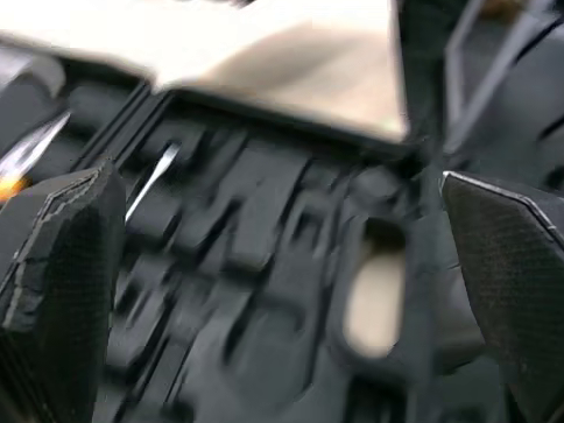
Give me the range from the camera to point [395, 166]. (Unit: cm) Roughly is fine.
29
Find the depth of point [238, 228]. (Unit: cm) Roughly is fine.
24
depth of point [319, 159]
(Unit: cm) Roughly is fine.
29
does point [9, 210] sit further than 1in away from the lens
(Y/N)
Y
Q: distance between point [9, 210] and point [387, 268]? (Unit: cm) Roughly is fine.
21
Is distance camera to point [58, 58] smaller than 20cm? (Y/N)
N
